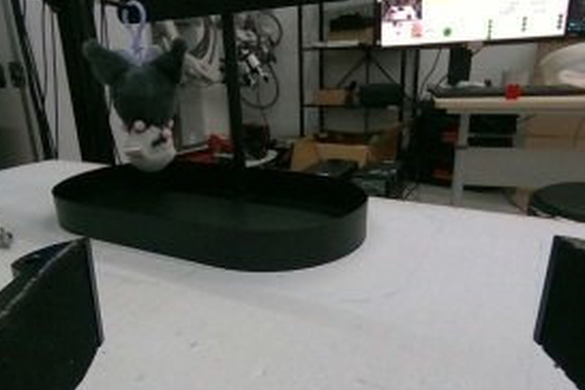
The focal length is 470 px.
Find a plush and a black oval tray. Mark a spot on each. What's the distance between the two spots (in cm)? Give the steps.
Plush: pixel (142, 76), depth ~ 43.7 cm
Black oval tray: pixel (266, 217), depth ~ 41.4 cm
Gap across the image ~ 17.8 cm
Depth gap = 43.7 - 41.4 = 2.3 cm
Total distance = sqrt(gap across the image**2 + depth gap**2) = sqrt(17.8**2 + 2.3**2) = 17.9 cm
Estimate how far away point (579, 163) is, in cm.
159.4
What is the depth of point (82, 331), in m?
0.09
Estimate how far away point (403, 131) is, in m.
2.79
